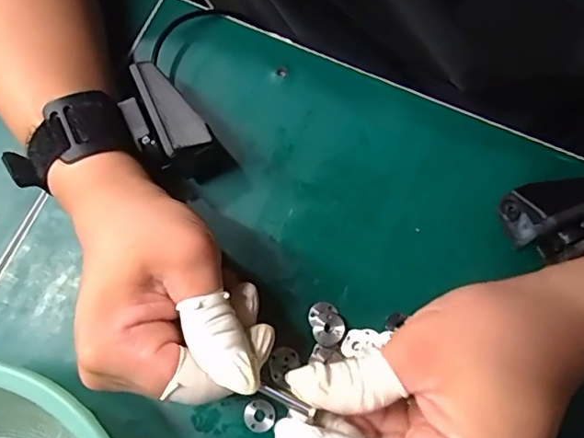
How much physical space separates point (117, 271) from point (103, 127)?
8.4cm

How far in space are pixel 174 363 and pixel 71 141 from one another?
0.12 m

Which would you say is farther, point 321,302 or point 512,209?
point 321,302

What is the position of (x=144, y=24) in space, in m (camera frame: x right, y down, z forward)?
(-0.099, -0.131, 0.350)

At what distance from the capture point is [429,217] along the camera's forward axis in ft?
1.04

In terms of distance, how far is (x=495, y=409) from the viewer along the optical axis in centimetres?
19.4

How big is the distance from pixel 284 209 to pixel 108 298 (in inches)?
5.01

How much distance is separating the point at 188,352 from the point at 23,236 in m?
0.15

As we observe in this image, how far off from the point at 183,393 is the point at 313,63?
0.22 metres

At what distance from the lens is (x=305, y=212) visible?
0.32m

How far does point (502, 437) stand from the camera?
0.621ft

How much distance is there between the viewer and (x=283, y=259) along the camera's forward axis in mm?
313

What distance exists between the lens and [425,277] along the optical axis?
0.31 m

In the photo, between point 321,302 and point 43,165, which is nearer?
point 43,165

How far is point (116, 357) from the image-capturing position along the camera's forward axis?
0.717ft

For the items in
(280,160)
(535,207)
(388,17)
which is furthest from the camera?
(280,160)

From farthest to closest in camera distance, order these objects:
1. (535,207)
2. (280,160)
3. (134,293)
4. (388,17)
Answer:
(280,160), (388,17), (535,207), (134,293)

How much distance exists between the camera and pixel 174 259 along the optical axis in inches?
8.86

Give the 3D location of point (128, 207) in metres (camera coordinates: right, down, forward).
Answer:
(-0.076, -0.005, 0.243)

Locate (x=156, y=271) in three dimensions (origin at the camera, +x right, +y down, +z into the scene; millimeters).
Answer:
(-58, 23, 227)

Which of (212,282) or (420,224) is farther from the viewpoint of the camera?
(420,224)

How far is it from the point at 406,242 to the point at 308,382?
126mm

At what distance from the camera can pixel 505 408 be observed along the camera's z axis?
0.636 feet
